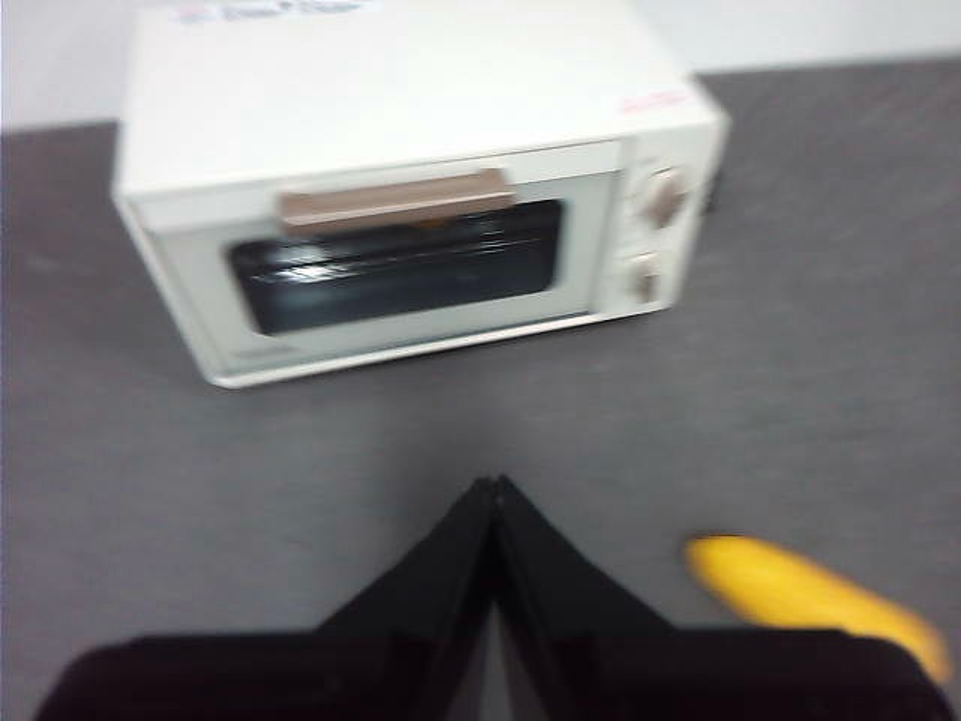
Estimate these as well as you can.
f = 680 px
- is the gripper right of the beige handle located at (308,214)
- Yes.
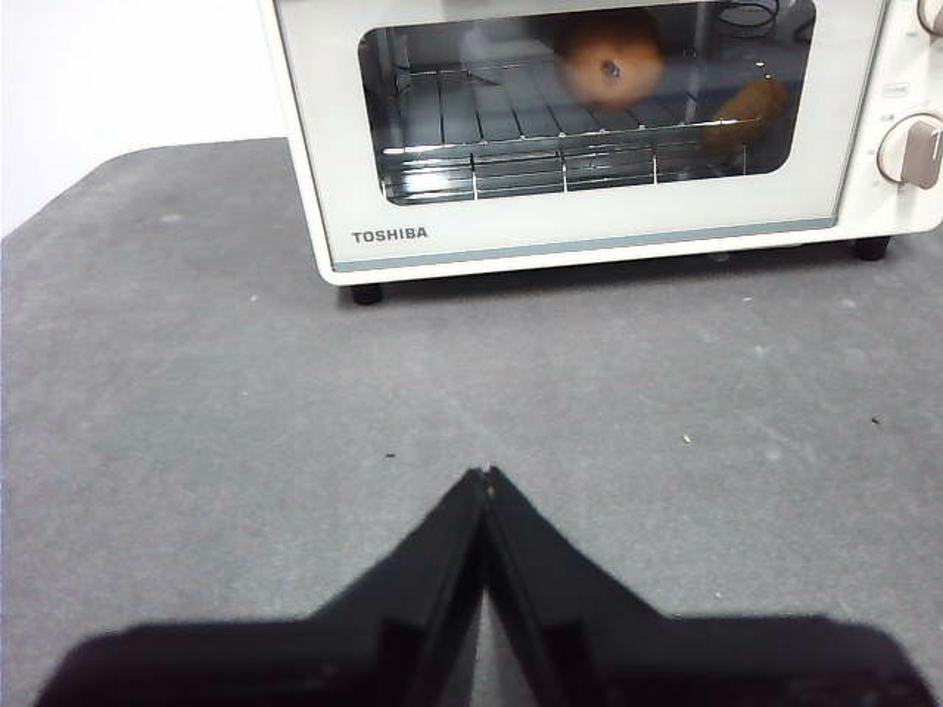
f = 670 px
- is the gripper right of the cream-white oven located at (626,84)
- No.
